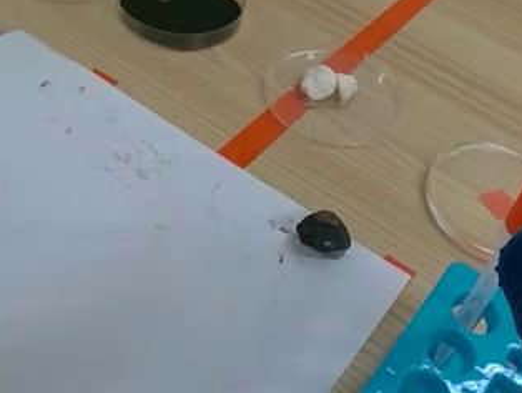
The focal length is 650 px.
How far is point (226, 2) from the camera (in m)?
0.474
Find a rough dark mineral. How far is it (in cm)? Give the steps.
Pixel: (321, 232)
Endpoints: (313, 213), (334, 255)
Span in pixels = √((334 − 313)² + (255 − 213)²) = 47 px
Actual span ≈ 2.5 cm
Depth = focal length × actual span / span in pixels = 650 × 2.5 / 47 = 34.6 cm
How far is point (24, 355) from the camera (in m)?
0.295
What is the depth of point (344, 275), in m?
0.348
